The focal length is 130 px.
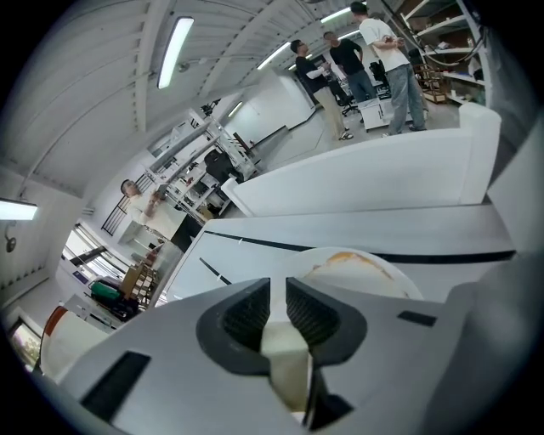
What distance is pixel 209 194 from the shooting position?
260.2cm

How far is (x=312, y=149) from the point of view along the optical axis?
2.498 metres

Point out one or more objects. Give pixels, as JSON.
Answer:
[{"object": "round white plate", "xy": [405, 285]}, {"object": "white table", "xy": [356, 228]}]

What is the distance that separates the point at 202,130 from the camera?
2618 millimetres

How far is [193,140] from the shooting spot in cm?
267.9

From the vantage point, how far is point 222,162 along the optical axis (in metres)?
2.124

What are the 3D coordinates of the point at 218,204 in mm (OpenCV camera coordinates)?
(-1283, -282, 2807)

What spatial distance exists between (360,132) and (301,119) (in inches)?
165.09

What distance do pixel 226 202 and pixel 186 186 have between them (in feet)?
3.080

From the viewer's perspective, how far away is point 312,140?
9.328 ft

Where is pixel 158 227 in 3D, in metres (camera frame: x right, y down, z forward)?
(-1.333, 0.123, 1.177)

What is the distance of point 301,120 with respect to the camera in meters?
4.904

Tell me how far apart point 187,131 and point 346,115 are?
13.545ft

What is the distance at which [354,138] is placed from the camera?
1.813 meters
